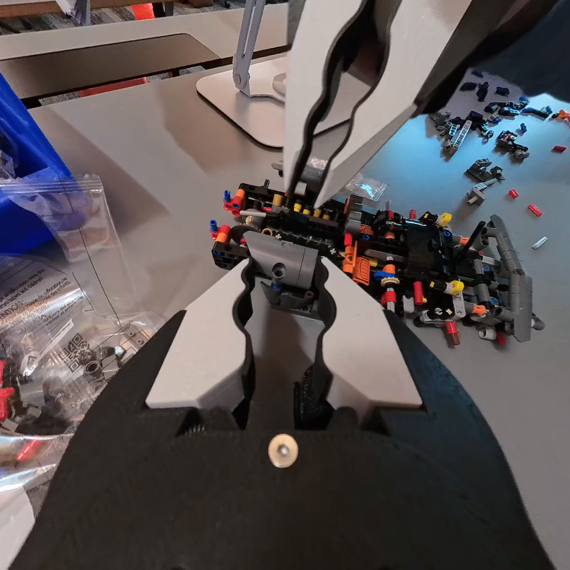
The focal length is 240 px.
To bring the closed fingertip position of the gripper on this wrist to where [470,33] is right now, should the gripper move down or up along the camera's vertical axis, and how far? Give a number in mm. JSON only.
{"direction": "up", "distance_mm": 84}

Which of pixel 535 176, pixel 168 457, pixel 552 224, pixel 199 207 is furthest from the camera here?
pixel 535 176

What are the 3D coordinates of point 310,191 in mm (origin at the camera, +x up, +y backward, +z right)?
(73, -185, 20)

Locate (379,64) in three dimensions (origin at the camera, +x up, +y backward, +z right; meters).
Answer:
(0.134, -0.146, 0.058)

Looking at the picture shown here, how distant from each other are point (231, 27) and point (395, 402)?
59.4 centimetres

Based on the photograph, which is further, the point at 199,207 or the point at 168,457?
the point at 199,207

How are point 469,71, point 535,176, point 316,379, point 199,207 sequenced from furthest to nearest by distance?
point 469,71
point 535,176
point 199,207
point 316,379

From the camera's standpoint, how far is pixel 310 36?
11.1 cm

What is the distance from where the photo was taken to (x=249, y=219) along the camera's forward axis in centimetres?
18.9

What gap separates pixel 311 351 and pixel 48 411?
148mm

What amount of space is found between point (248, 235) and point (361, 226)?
10.1 cm

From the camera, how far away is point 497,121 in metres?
0.36

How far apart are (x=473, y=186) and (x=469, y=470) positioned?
0.31 m

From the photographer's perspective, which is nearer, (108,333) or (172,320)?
(172,320)

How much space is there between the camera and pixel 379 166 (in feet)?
0.91

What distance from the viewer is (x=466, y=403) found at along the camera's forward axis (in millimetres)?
62

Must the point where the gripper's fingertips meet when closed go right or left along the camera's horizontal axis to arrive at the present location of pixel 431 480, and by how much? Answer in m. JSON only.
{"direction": "right", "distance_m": 0.027}

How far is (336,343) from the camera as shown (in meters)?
0.08

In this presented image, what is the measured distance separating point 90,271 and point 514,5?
0.25 metres

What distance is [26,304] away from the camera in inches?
6.10

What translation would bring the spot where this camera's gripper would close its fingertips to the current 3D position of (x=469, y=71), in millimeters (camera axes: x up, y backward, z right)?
(376, -288, 338)

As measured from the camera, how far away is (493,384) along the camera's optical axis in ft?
0.57

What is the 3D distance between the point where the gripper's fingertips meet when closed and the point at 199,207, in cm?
11.6

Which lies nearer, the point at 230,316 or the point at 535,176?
the point at 230,316

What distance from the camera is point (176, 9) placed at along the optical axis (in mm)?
2804

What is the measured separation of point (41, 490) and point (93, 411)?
100 millimetres

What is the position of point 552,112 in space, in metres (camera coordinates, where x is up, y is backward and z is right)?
(0.282, -0.391, 0.437)
